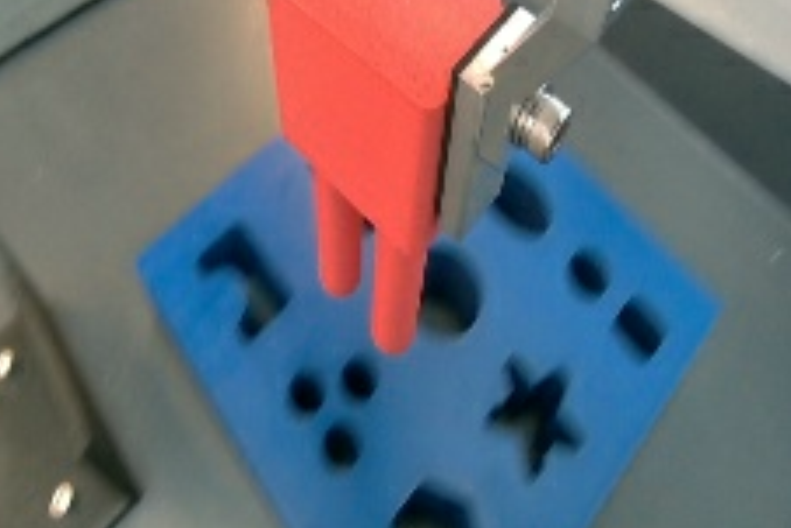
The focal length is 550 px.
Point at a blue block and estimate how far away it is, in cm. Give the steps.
Position in the image: (474, 463)
Edges: (259, 483), (655, 246)
Size in pixels = √((655 - 259)² + (483 - 246)²) = 462 px
Actual size ≈ 23.4 cm
Depth = focal length · actual size / size in pixels = 550 · 23.4 / 462 = 27.9 cm
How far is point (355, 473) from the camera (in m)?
0.253
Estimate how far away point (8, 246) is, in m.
0.355
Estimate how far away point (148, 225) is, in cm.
36.3
